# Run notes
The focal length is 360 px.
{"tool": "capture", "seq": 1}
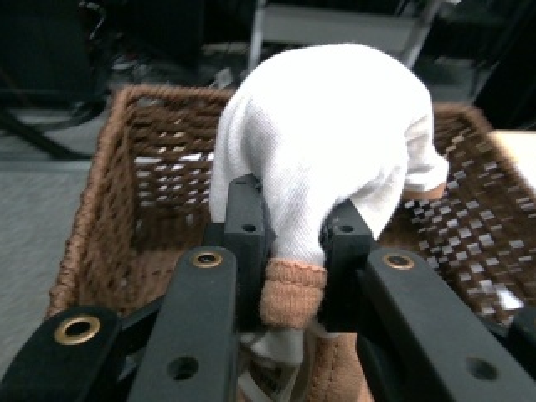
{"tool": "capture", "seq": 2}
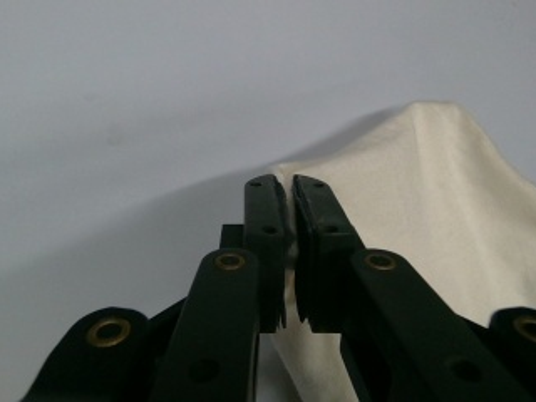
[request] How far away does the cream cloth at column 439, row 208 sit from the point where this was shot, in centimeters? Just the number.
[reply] 15
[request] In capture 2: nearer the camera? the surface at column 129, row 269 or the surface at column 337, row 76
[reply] surface at column 129, row 269
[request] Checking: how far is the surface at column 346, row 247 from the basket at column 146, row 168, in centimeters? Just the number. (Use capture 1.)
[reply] 22
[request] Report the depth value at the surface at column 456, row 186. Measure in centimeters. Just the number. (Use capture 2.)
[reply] 15
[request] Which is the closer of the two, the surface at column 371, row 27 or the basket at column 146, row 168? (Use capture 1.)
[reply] basket at column 146, row 168
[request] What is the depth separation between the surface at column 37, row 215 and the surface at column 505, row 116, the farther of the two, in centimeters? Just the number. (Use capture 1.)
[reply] 40
